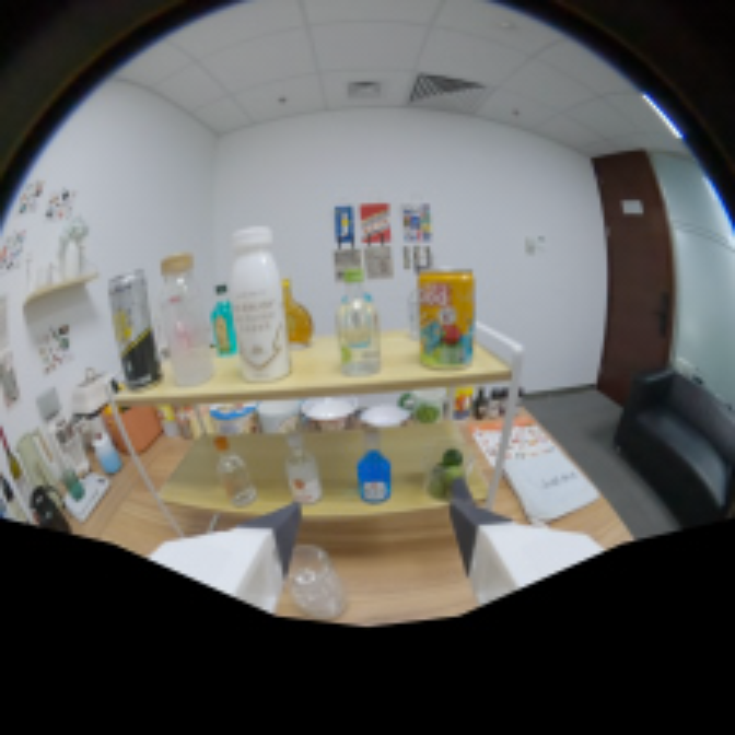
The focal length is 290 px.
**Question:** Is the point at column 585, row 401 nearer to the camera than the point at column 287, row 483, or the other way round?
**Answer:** the point at column 287, row 483

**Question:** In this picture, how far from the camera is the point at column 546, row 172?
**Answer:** 1.65 m

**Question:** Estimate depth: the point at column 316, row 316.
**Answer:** 2.06 m

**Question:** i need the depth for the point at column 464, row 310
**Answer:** 0.24 m

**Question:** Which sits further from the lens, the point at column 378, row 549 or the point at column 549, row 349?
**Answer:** the point at column 549, row 349

